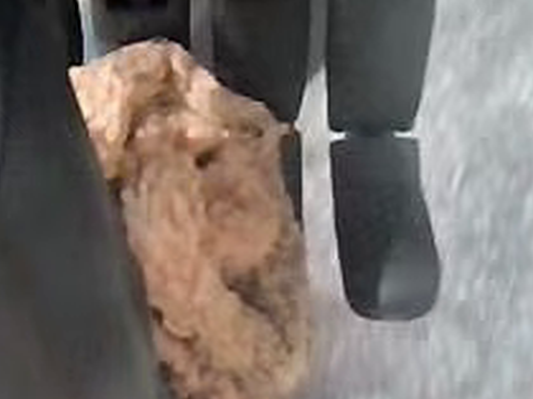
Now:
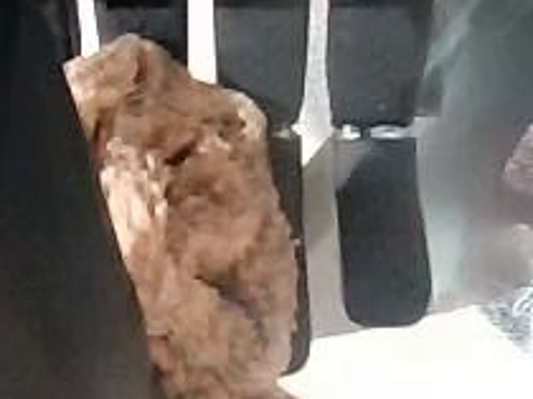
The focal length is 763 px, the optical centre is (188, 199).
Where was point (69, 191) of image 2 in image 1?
on the gripper
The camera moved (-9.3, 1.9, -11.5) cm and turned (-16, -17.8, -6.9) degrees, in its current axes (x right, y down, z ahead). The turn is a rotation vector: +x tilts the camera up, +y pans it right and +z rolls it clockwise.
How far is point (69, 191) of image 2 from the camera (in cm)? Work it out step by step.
Match in image 1: it moves with the camera, so can't triangulate
Depth by eye ≈ 6.9 cm
